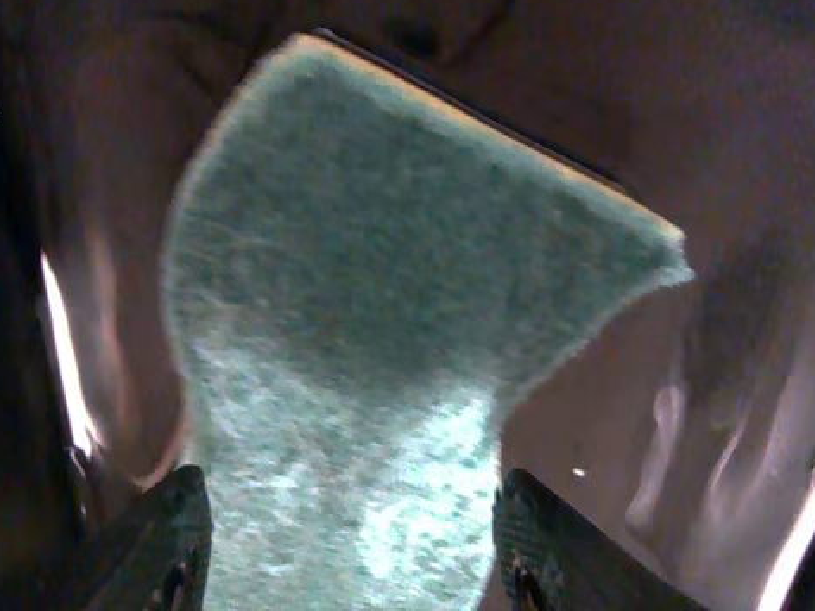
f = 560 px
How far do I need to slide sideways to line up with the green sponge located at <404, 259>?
Best guess: 1.1 centimetres right.
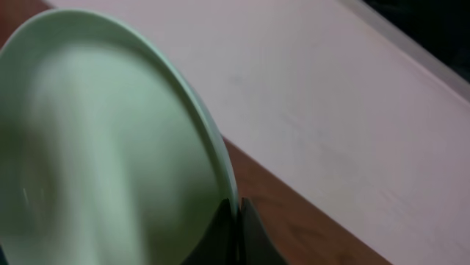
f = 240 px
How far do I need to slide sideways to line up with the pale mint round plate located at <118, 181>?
Best guess: 6.7 centimetres left.
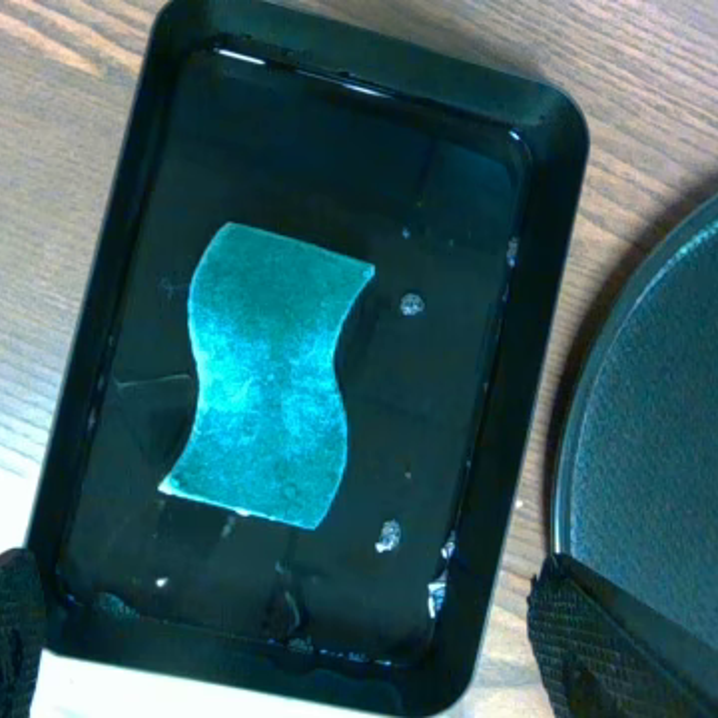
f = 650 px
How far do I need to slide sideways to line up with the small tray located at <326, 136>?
Best guess: 1.8 centimetres right.
